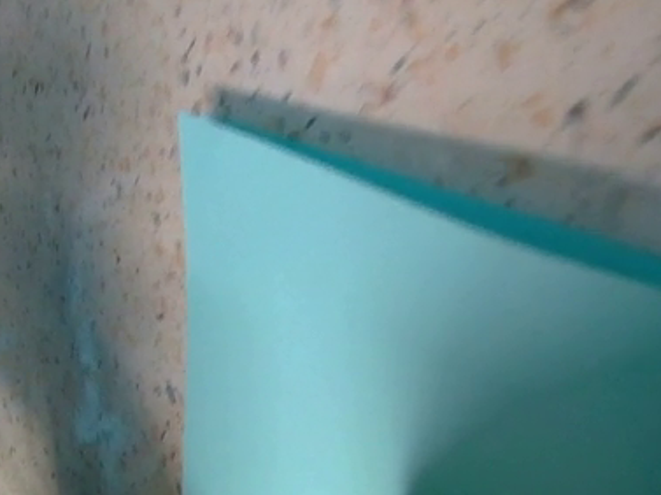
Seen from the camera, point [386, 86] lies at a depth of 89mm.
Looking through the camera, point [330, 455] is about 102mm away.
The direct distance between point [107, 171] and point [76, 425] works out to 77mm.
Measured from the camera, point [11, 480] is 250mm away.
